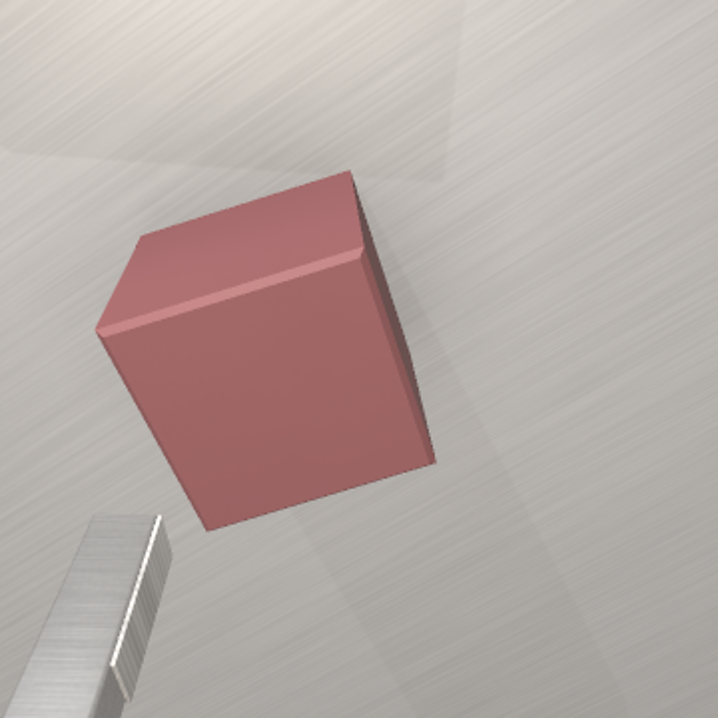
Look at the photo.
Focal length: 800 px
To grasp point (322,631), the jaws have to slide left.
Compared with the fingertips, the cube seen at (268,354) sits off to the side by 4 centimetres left.
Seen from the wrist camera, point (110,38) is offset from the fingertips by 8 centimetres left.
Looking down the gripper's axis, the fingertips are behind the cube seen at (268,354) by 5 centimetres.
